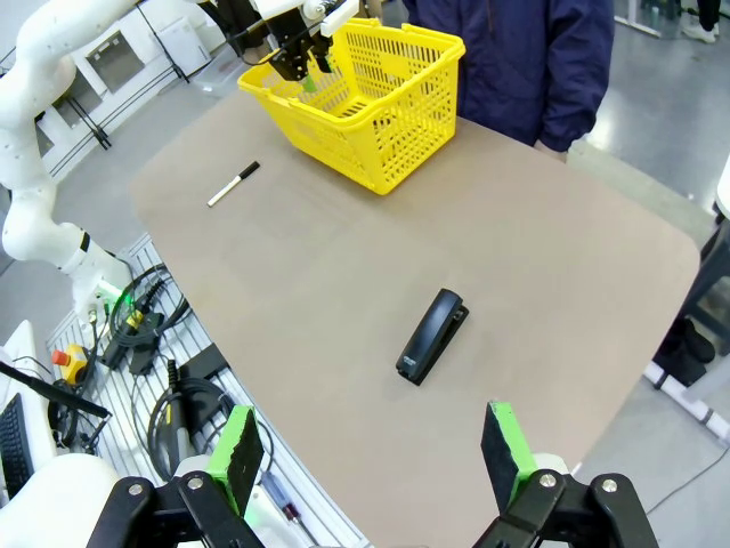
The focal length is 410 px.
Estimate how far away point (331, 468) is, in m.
0.474
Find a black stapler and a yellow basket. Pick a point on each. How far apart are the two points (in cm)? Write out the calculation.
Black stapler: at (447, 313), depth: about 48.3 cm
Yellow basket: at (379, 114), depth: about 51.9 cm
Gap in the image plane: about 27.1 cm
Depth gap = 51.9 - 48.3 = 3.6 cm
Distance = sqrt(gap in the image plane^2 + depth gap^2) = sqrt(27.1^2 + 3.6^2) = 27.3 cm
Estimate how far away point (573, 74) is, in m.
0.617
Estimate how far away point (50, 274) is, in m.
2.650
